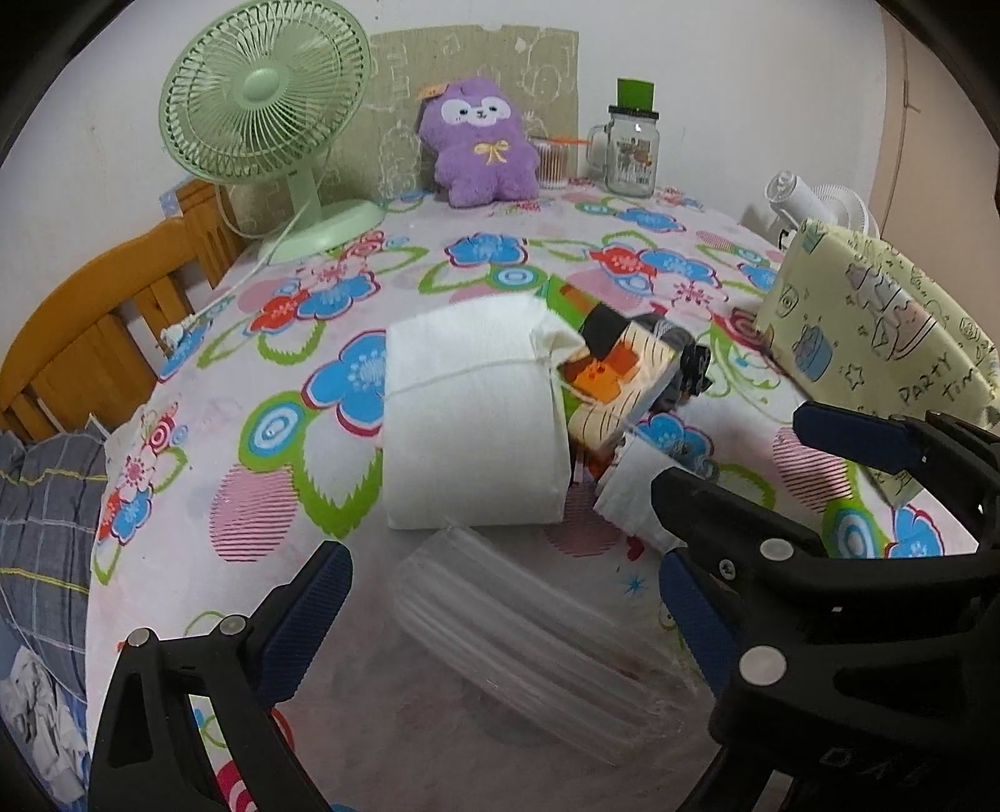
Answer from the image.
versus the purple plush, is the white cloth at (474, 430) farther or closer in camera depth?
closer

On screen, relative to the purple plush, is the white cloth at (474, 430) up or down?
down

Is the white cloth at (474, 430) narrow enough for fingers limited to a 2.8 cm opening? (yes/no)
no

